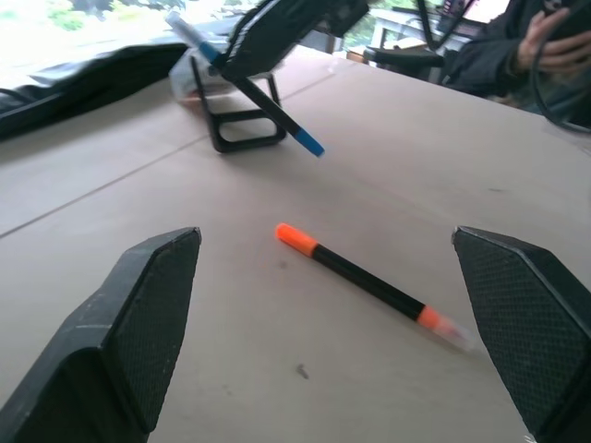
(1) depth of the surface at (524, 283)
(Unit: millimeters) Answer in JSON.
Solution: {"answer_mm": 71}
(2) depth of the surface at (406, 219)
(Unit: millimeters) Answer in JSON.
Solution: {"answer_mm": 294}
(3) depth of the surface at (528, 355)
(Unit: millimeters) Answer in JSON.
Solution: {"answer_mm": 69}
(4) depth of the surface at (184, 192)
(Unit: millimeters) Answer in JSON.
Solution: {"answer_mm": 287}
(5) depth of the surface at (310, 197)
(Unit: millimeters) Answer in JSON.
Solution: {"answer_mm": 302}
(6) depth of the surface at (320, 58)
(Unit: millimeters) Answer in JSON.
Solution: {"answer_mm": 616}
